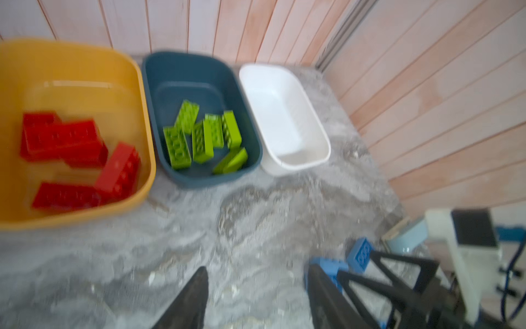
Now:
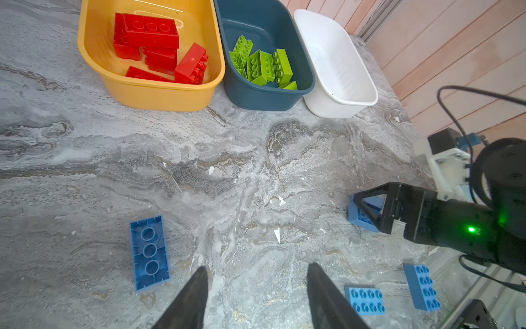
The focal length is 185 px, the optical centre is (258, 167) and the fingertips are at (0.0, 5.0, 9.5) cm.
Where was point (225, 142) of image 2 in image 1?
[168, 237]
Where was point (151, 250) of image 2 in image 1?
out of view
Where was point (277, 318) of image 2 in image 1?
out of view
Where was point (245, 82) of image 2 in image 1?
[183, 178]
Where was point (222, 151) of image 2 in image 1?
[164, 249]
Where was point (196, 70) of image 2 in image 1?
[123, 175]
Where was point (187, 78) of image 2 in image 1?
[110, 193]
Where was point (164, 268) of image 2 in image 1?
out of view
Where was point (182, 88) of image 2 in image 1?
[103, 210]
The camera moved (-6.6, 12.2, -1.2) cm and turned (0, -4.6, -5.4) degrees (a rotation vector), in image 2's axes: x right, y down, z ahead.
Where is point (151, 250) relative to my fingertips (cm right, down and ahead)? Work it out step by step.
Same point in image 1: out of view, so can't triangulate
Estimated depth ≈ 19.3 cm
Right of the camera ≈ -11.2 cm
Down from the camera ≈ 8.1 cm
Offset = (right, down, depth) − fingertips = (-11.2, 8.1, 19.3) − (0.0, 5.0, 9.5) = (-11.2, 3.1, 9.8) cm
Is that point where the fingertips would close? no
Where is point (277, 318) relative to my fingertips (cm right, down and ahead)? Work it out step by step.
Same point in image 1: out of view, so can't triangulate
Estimated depth ≈ 23.2 cm
Right of the camera ≈ 2.4 cm
Down from the camera ≈ 17.8 cm
Offset = (right, down, depth) − fingertips = (2.4, 17.8, 23.2) − (0.0, 5.0, 9.5) = (2.4, 12.8, 13.7) cm
Is that point where the fingertips would close? no
